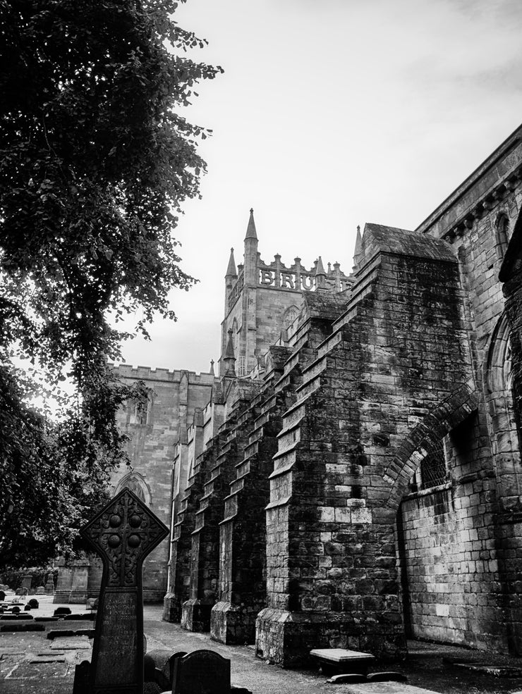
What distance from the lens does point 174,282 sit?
9.80m

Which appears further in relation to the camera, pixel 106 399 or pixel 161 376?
pixel 161 376

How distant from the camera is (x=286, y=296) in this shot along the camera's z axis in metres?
45.5

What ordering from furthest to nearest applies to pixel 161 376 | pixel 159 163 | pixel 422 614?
1. pixel 161 376
2. pixel 422 614
3. pixel 159 163

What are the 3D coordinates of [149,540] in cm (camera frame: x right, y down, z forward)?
(-123, 214, 658)

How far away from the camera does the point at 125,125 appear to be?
788cm

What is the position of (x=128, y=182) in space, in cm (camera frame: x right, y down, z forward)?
(-192, -239, 860)

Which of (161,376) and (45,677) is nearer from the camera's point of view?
(45,677)

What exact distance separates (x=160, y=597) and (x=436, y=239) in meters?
25.8

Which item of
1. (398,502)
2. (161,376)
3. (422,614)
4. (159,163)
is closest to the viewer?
(159,163)

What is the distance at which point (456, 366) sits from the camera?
11352 mm

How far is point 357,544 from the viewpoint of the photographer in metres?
9.59

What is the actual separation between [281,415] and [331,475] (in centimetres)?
415

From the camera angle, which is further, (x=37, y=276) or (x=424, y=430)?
(x=424, y=430)

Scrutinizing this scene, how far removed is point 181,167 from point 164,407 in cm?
2997

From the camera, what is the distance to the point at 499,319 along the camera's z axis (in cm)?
1113

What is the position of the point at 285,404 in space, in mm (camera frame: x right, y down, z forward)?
(570, 1337, 13883)

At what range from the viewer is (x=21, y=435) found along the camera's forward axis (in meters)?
9.10

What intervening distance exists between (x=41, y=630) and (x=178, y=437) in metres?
20.3

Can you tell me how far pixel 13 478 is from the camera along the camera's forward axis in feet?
26.8

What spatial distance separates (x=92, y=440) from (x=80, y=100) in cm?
593

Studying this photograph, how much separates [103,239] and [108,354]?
243 centimetres

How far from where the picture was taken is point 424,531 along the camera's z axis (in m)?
13.5
